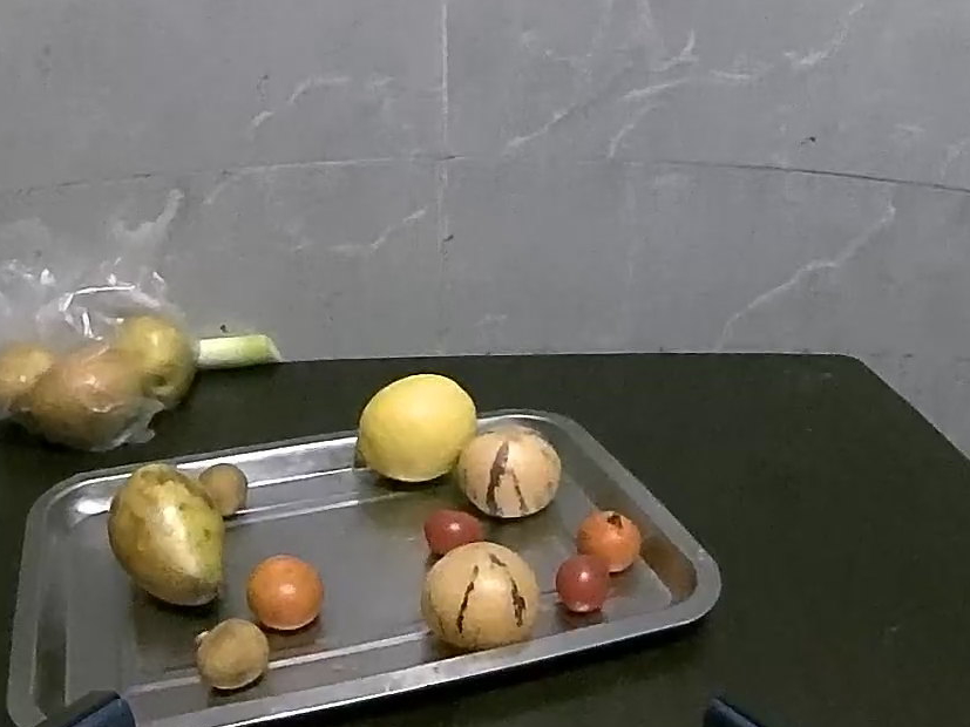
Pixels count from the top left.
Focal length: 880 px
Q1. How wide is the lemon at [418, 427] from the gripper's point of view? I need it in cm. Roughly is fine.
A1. About 5cm.

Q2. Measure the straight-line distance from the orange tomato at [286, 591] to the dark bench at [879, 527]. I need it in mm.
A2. About 297mm.

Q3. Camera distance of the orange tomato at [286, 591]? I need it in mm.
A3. About 325mm.

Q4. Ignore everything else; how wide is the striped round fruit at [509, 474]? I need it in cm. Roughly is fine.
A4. About 5cm.

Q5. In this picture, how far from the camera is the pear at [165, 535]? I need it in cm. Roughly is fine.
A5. About 33cm.

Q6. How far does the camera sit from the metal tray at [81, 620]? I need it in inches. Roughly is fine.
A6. About 14in.

